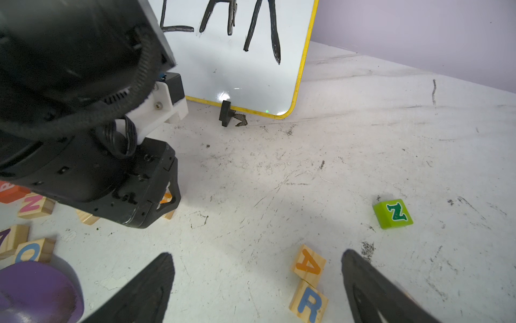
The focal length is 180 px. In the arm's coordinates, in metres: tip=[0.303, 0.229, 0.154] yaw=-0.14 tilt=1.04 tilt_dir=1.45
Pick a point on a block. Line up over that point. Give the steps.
Block: at (308, 264)
Spot straight below the gripper: (258, 273)
Error right in the image ≈ 0.056 m
Error up in the image ≈ 0.009 m
Image right, in the arm's axes = (cos(yaw), sin(yaw)) = (cos(-0.14), sin(-0.14)) = (0.990, -0.140)
Image up, in the arm's axes = (-sin(yaw), cos(yaw)) = (0.140, 0.990)
Move = error right * image right + error up * image up = 0.056 * (0.990, -0.140) + 0.009 * (0.140, 0.990) = (0.057, 0.001) m
Goal = tip + move = (0.303, 0.229) + (0.057, 0.001) = (0.360, 0.230) m
Distance to move = sqrt(0.057^2 + 0.001^2) = 0.057 m
Lined up to begin with (within 0.02 m)? 0.057 >= 0.02, so no
